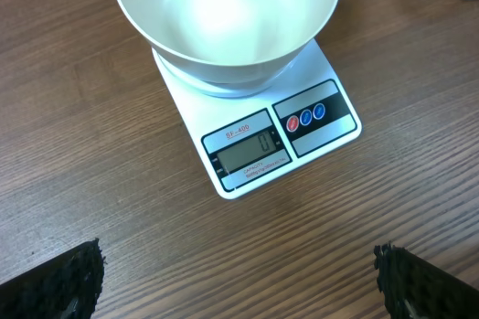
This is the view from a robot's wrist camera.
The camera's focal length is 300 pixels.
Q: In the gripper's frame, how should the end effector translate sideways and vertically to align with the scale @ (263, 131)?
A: right by 15 mm; down by 28 mm
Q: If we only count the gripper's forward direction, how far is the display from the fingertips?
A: 171 mm
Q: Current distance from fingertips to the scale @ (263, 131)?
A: 186 mm
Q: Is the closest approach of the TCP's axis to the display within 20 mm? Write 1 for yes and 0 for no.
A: 0
